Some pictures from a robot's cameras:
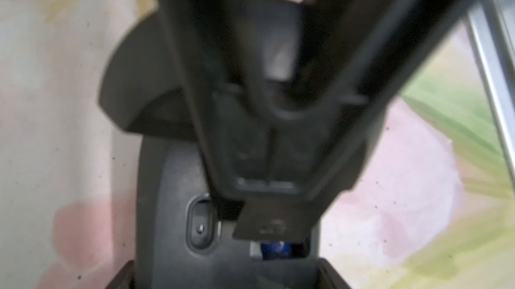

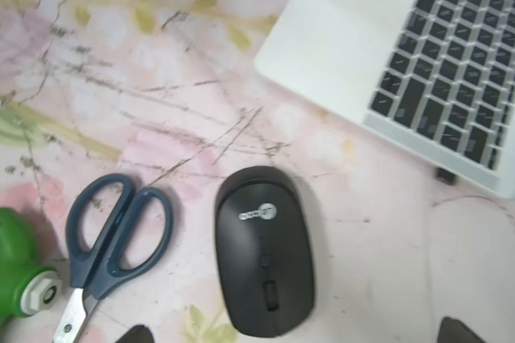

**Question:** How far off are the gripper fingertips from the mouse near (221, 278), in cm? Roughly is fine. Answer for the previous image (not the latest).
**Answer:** 3

